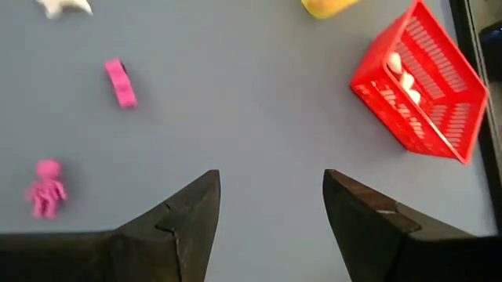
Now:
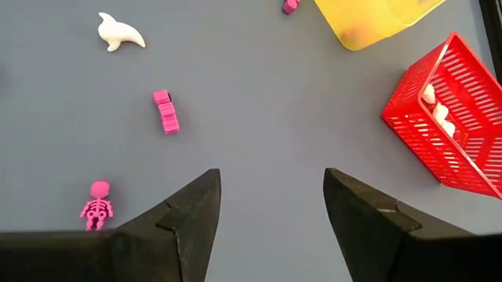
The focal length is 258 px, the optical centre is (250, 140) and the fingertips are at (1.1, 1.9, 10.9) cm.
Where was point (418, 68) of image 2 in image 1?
[384, 37]
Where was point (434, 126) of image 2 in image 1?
[401, 95]
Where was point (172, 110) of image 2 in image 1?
[127, 82]
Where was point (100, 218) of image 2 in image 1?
[50, 201]
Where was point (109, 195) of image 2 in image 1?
[59, 176]
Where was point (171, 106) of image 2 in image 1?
[126, 78]
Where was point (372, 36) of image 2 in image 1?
[338, 3]
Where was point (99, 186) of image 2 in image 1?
[46, 166]
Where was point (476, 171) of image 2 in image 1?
[440, 137]
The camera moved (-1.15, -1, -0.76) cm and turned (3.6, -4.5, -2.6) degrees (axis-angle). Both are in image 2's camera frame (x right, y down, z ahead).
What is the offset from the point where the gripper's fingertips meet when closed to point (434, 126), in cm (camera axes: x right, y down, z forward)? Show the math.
Same point in image 1: (401, 95)
Lens distortion: small
Without the rotation = (401, 95) rotated by (-3.6, 4.5, 2.6) degrees = (430, 117)
Disparity in y = 117 - 126 = -9 px, too small to triangulate
Depth by eye: about 24.1 cm
Right of the camera: about 17.4 cm
Down from the camera: about -1.4 cm
From the fingertips = (right, down, depth) - fingertips = (17.4, -1.4, 24.1) - (1.1, 1.9, 10.9) = (16.3, -3.3, 13.2) cm
Between the fingers? no
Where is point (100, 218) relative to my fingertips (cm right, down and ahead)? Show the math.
Same point in image 1: (50, 201)
Lens distortion: small
Without the rotation = (50, 201) rotated by (-3.6, 4.5, 2.6) degrees = (75, 206)
Disparity in x = 75 - 100 = -25 px
Pixels from centre = 75 - 250 = -175 px
Depth = (focal length * move right - pixels from centre * move ahead) / disparity = (258 * (-1.15) - (-175) * (-0.76)) / (-25) = (-296.7 - 133) / (-25) = -429.7 / (-25) = 17.2 cm
Right of the camera: about -10.2 cm
Down from the camera: about 5.3 cm
From the fingertips = (right, down, depth) - fingertips = (-10.2, 5.3, 17.2) - (1.1, 1.9, 10.9) = (-11.3, 3.4, 6.3) cm
Between the fingers? no
